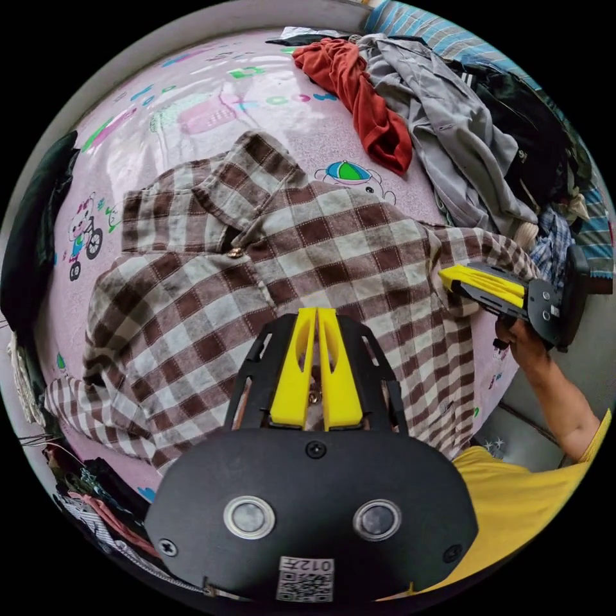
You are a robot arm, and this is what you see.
[request] Estimate how far from the lens the spot at (453, 427) is. Use m.
[reply] 0.281 metres
[request] I'm checking: the spot at (246, 290) further than 0.074 metres from the camera? Answer yes or no.
[reply] Yes
[request] Depth check: which is nearer the camera, the spot at (421, 183) or the spot at (307, 271)?
[reply] The spot at (307, 271)
[request] distance camera the spot at (450, 308)
Use m.
[reply] 0.245 metres
[request] Does the spot at (434, 248) fall at a range of less than 0.1 metres from the camera? Answer yes or no.
[reply] No
[request] Less than 0.07 metres between the lens and the spot at (165, 423)? Answer yes or no.
[reply] No
[request] What's the as-the-crow-flies distance from the spot at (450, 308) to the spot at (434, 248) in m?
[reply] 0.105 metres
